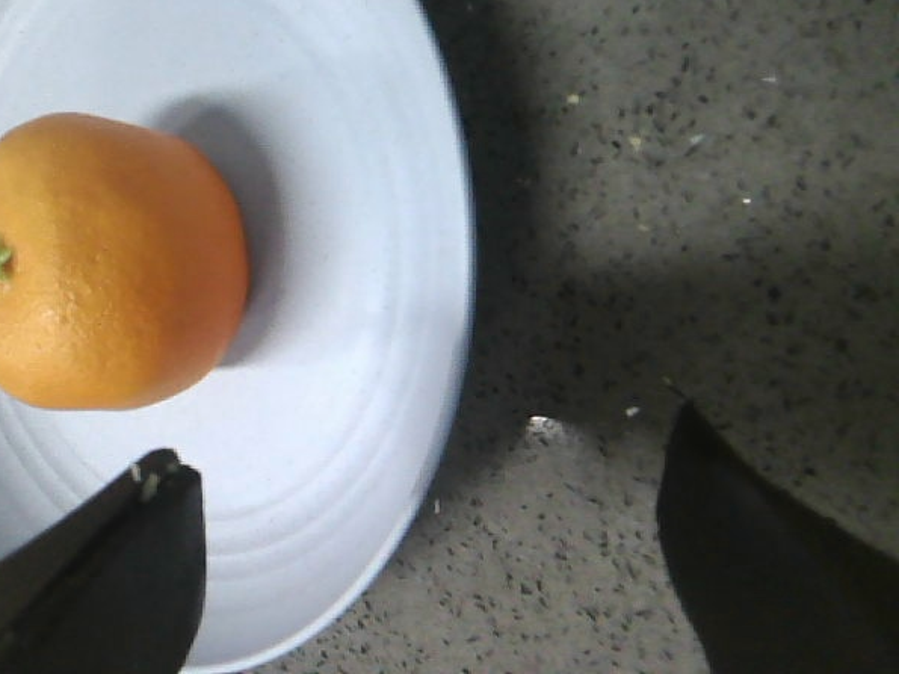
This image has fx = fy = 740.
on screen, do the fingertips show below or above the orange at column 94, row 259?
Below.

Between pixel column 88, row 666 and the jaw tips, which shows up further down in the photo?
Pixel column 88, row 666.

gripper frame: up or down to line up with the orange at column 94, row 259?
Up.

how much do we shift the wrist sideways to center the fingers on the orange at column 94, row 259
Left 6.9 centimetres.

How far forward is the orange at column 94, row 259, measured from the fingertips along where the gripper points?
5.0 centimetres.

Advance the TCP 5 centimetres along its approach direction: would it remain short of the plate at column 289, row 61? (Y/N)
Y.

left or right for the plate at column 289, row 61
Left.

